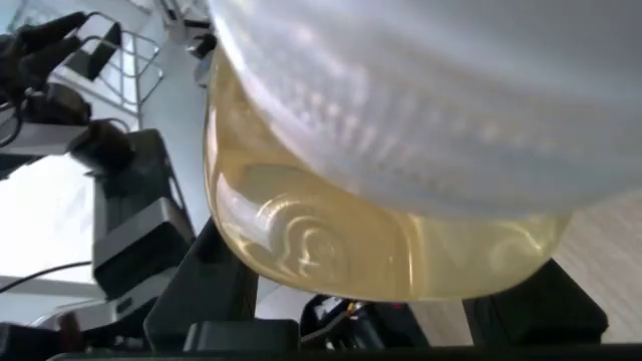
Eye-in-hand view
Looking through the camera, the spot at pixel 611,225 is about 249 millimetres away.
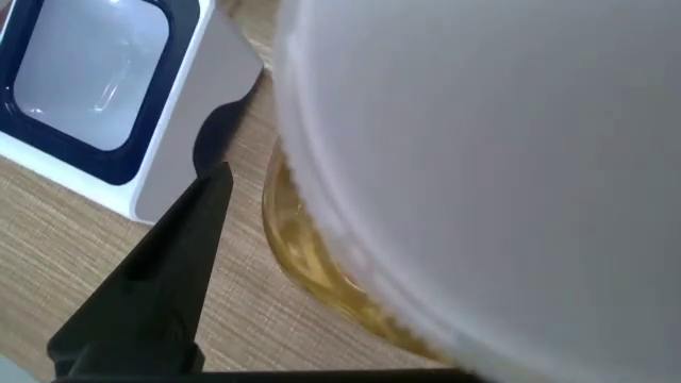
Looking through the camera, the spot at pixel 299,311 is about 191 millimetres away.
